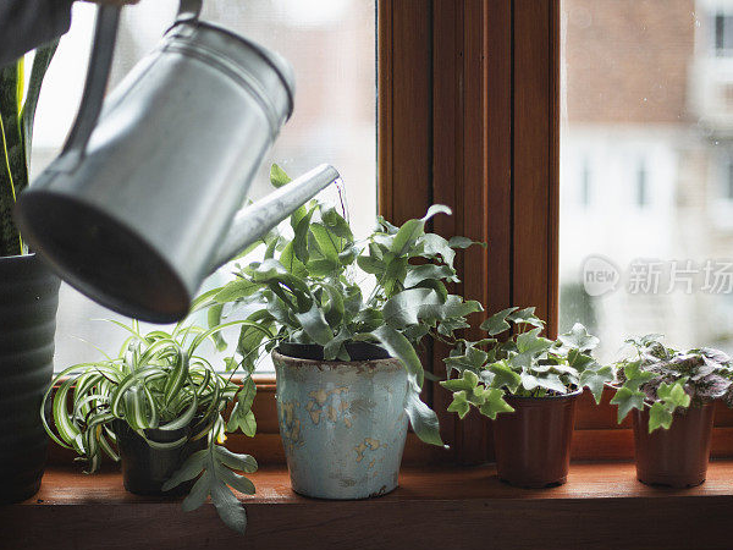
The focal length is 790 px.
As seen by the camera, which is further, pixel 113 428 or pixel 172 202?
pixel 113 428

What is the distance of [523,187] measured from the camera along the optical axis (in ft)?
3.61

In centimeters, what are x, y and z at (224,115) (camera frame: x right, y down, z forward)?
(-9, -10, 50)

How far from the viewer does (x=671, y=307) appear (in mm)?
1162

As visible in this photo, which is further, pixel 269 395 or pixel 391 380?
pixel 269 395

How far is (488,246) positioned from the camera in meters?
1.10

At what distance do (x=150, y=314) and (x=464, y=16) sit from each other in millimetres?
708

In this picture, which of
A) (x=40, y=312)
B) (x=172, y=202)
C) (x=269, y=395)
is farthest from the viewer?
(x=269, y=395)

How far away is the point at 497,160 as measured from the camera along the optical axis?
1.09 meters

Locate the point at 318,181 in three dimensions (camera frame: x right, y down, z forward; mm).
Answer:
(-39, -76, 642)

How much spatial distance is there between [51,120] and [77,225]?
0.66m

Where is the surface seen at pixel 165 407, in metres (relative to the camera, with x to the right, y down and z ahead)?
(-0.25, 0.16, 0.97)

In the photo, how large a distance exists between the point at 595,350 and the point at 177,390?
601mm

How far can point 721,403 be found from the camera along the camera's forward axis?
1161 mm

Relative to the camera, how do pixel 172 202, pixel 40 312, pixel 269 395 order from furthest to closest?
pixel 269 395
pixel 40 312
pixel 172 202

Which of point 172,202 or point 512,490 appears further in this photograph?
point 512,490

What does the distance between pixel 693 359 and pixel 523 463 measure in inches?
9.9

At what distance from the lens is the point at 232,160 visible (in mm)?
492

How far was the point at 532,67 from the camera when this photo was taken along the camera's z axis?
1.09 metres

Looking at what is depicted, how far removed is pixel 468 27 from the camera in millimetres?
1047

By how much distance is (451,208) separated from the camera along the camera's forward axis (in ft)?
3.55

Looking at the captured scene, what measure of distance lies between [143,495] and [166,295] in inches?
22.3

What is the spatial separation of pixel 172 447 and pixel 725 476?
0.73 metres
